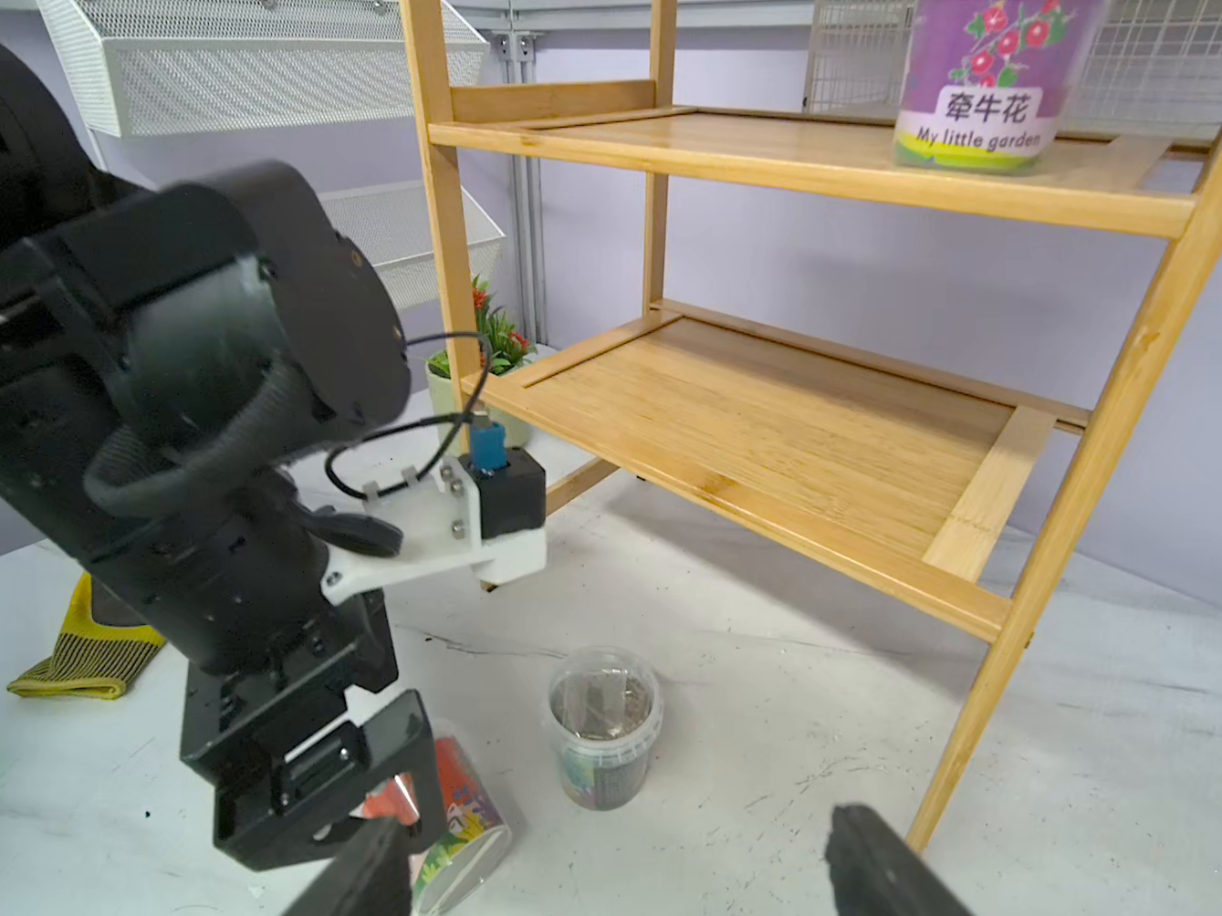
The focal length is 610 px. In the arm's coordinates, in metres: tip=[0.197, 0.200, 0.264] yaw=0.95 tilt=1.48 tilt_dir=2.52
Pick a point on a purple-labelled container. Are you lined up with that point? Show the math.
Purple-labelled container: at (1006, 32)
Where the gripper would land if it went straight down: below the picture
Offset right in the picture: about 0.126 m
Offset up in the picture: about 0.188 m
Picture right, in the arm's axes = (cos(yaw), sin(yaw)) = (cos(0.95), sin(0.95)) = (0.582, 0.813)
Picture up, in the arm's axes = (-sin(yaw), cos(yaw)) = (-0.813, 0.582)
Move = offset right * picture right + offset up * picture up = 0.126 * (0.582, 0.813) + 0.188 * (-0.813, 0.582) = (-0.080, 0.212) m
New position = tip + move = (0.197, 0.200) + (-0.080, 0.212) = (0.117, 0.412) m
Distance to move = sqrt((-0.080)^2 + 0.212^2) = 0.227 m
Lined up (within 0.02 m)? 0.227 >= 0.02, so no
